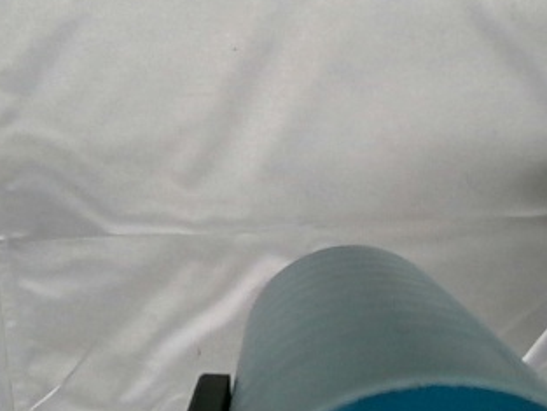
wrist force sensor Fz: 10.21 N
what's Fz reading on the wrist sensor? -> Fz is reading 10.21 N.
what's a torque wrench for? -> It tightens bolts or nuts to a set torque.
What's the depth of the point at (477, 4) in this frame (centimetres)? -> 41.4 cm
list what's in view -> creased cloth, rounded blue-green object, small black part
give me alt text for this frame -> A rounded blue-green object with a bright blue inside, in front of a creased white cloth.
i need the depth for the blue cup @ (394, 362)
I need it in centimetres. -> 11.6 cm
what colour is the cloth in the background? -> The cloth is white, looking a bit grey in the shade.
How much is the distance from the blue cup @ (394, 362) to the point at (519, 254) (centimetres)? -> 38.8 cm
